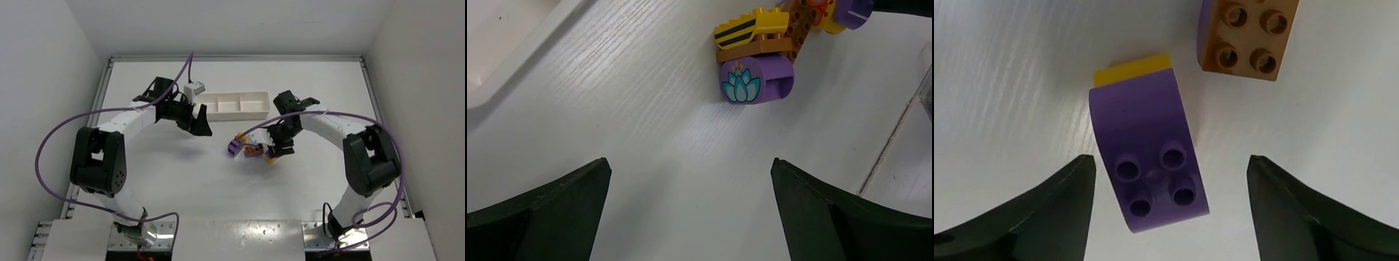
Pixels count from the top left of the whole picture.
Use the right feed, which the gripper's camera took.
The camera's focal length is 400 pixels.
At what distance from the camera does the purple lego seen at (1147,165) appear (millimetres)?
about 136 millimetres
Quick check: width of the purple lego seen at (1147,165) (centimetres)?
about 3.0 centimetres
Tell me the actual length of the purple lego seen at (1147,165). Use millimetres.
about 54 millimetres
